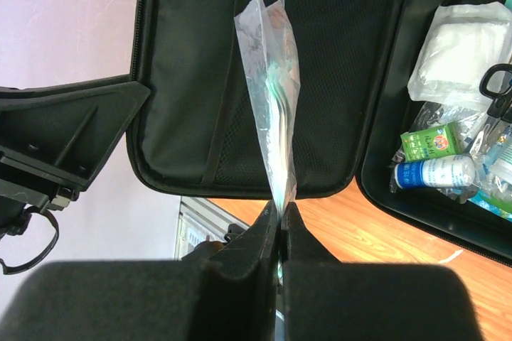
Find the true width of the green box at (x=430, y=143). I need it in m. Answer: 0.034 metres
I need the length of the green box at (x=430, y=143). I need it in m. Answer: 0.059 metres
What distance separates the green box at (x=430, y=143) from the camera, in m? Answer: 0.335 metres
